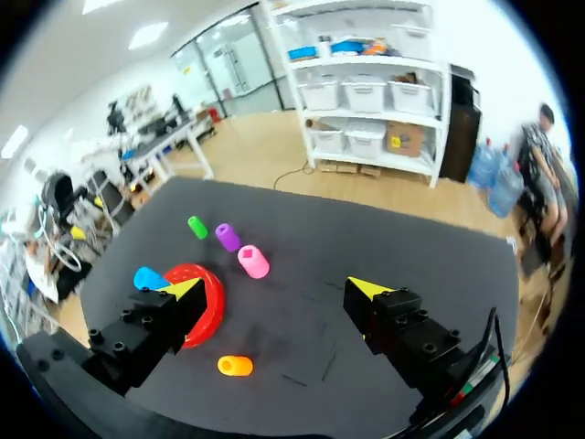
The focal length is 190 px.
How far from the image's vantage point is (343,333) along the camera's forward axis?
22.5 centimetres

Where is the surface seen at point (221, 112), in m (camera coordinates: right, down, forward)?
(-1.361, -2.301, 3.839)

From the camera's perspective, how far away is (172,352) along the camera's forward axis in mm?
54

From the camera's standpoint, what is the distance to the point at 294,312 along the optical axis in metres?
0.268

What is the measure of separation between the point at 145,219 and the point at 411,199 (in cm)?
158.6

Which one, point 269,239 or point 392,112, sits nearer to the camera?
point 269,239

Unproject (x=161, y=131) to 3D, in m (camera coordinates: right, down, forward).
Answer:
(-1.563, -1.076, 2.000)

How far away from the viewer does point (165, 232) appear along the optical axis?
487 mm

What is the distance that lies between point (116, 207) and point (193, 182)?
5.508 ft

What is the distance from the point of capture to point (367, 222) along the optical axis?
34.1 centimetres

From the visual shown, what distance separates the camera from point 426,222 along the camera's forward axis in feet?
0.972

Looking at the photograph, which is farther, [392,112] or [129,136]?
[129,136]

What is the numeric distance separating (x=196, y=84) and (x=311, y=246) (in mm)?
4681

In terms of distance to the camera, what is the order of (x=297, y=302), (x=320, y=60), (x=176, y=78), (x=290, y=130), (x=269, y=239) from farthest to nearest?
1. (x=176, y=78)
2. (x=290, y=130)
3. (x=320, y=60)
4. (x=269, y=239)
5. (x=297, y=302)

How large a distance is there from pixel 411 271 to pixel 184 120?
261.2 cm

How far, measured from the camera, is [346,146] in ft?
4.923

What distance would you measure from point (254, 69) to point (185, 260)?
3.641 metres

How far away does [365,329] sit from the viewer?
77 mm

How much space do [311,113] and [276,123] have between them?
165.5 cm

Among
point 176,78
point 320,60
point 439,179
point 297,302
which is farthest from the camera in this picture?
point 176,78

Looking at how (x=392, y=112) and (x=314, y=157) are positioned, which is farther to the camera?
(x=314, y=157)

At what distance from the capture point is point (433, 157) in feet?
3.876

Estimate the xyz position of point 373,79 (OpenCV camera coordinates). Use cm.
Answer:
(64.0, -93.8, 99.0)
